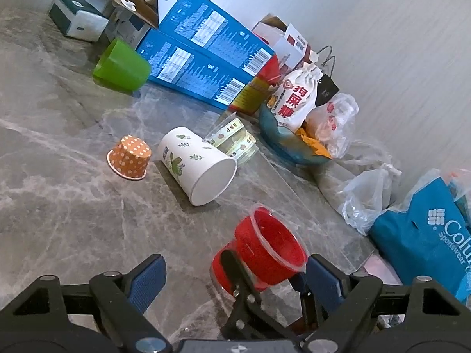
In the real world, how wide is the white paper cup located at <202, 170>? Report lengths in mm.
roughly 57 mm
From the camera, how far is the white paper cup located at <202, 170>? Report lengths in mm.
roughly 303 mm
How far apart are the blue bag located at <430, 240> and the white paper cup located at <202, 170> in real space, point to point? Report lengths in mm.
roughly 646 mm
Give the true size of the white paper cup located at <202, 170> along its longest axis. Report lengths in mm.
roughly 95 mm
